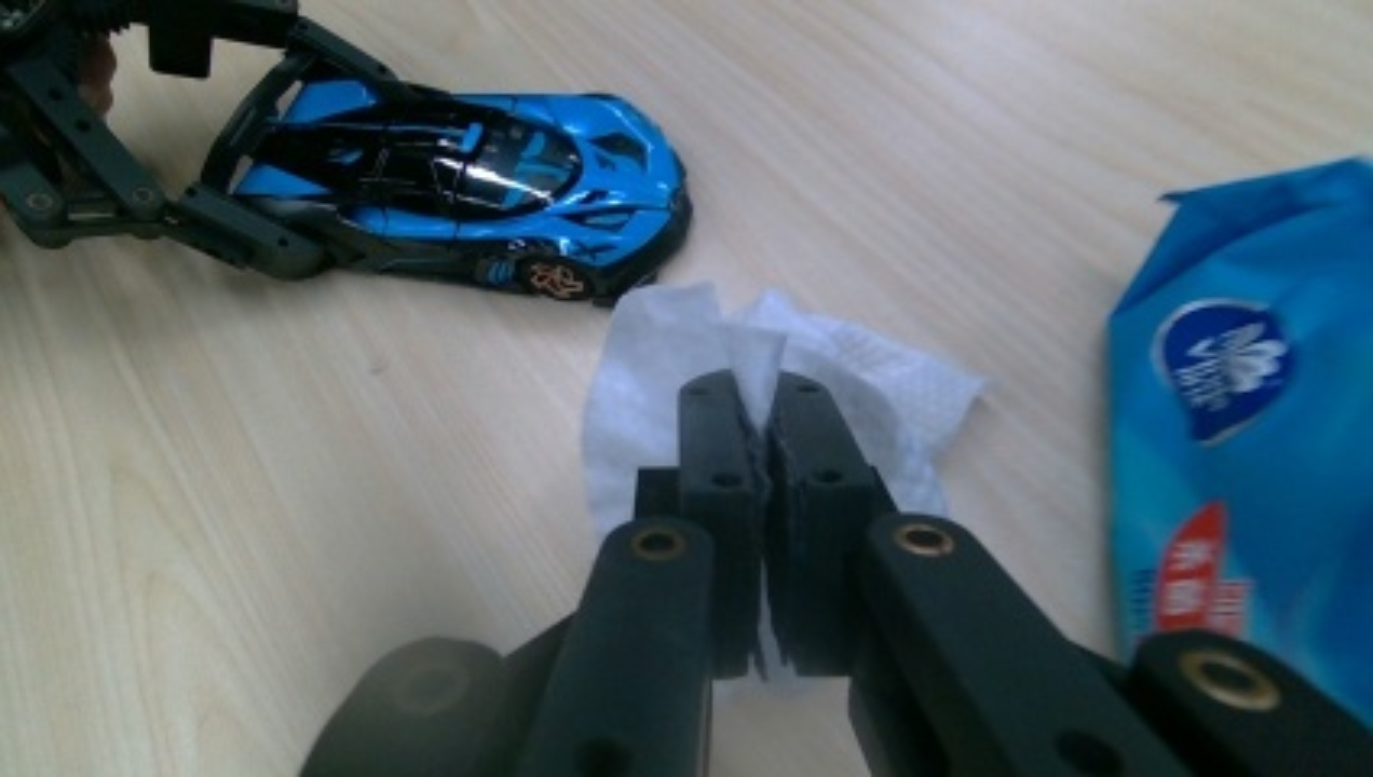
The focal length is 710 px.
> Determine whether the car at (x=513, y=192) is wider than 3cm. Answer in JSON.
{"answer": true}
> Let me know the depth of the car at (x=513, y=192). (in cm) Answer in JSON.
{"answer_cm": 21}
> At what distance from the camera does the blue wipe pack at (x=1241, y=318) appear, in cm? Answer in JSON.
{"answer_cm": 15}
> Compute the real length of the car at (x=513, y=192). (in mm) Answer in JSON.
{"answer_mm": 149}
